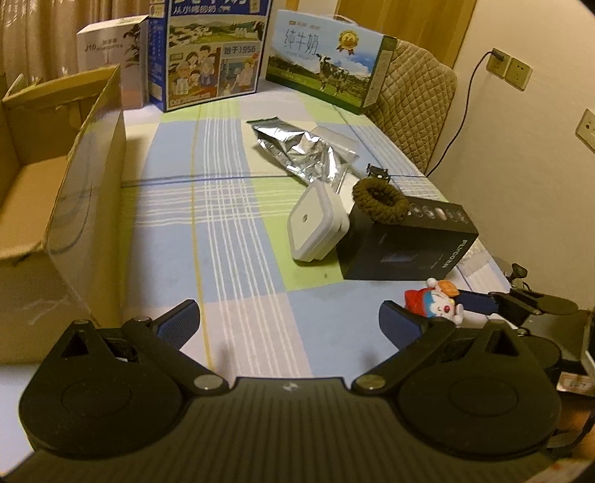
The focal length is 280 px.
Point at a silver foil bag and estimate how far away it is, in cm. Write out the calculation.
Position in the image: (298, 149)
Endpoints: (284, 168), (310, 132)
Size in pixels = √((310 − 284)² + (168 − 132)²) = 44 px
Actual size ≈ 6.1 cm
Depth = focal length × actual size ÷ size in pixels = 280 × 6.1 ÷ 44 = 38.8 cm
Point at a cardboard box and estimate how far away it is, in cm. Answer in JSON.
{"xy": [333, 61], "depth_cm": 52.9}
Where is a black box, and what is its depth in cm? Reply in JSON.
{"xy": [424, 247], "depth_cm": 23.8}
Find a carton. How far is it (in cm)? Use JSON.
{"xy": [205, 46], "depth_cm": 40.3}
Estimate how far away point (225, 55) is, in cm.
44.7
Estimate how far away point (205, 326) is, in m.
0.209
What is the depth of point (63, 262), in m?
0.102
